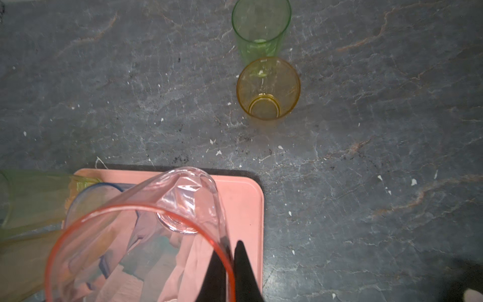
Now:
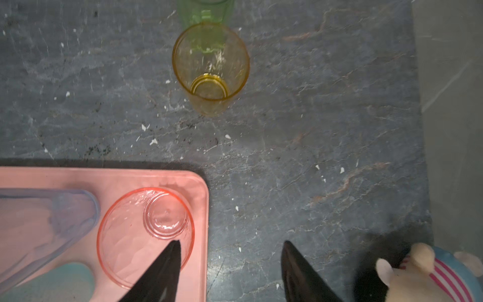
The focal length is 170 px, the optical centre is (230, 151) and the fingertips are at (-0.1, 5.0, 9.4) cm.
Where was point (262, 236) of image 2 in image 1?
[316, 243]
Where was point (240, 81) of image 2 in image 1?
[292, 99]
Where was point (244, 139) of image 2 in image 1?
[296, 149]
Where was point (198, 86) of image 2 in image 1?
[254, 105]
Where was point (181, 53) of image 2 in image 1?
[242, 81]
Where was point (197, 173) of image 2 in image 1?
[254, 179]
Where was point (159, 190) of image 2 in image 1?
[223, 192]
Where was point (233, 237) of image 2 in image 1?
[287, 239]
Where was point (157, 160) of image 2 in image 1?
[221, 167]
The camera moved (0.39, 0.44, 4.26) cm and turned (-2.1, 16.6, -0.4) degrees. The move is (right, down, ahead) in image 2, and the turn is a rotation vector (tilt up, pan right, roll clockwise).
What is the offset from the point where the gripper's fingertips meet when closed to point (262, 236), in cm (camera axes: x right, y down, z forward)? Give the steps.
Match in image 1: (316, 243)
Lens distortion: small
Corrected for the turn = (316, 243) rotated by (2.1, -16.6, 0.4) degrees = (259, 227)
Shift in y = 227 - 236 = -9 px, too small to triangulate
Depth ~ 26.3 cm
Right of the camera ~ 4.9 cm
Down from the camera ~ 12.5 cm
Offset = (right, down, depth) - fingertips = (4.9, 12.5, 26.3) - (-0.1, 5.0, 9.4) = (5.0, 7.5, 16.9) cm
Between the fingers? no
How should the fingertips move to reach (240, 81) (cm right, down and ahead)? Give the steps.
Match in image 1: (292, 99)
Lens distortion: small
Corrected for the turn = (292, 99) rotated by (2.1, -16.6, 0.4) degrees = (241, 96)
Shift in y = 96 - 81 = 15 px
Pixels from centre = 96 - 151 = -55 px
Depth = (focal length * move down - pixels from centre * move ahead) / shift = (170 * 0.44 - (-55) * 4.26) / 15 = (74.8 - (-234.3)) / 15 = 309.1 / 15 = 20.6 cm
Right of the camera ~ 1.1 cm
Down from the camera ~ -7.9 cm
Offset = (right, down, depth) - fingertips = (1.1, -7.9, 20.6) - (-0.1, 5.0, 9.4) = (1.2, -12.9, 11.2) cm
Between the fingers? no
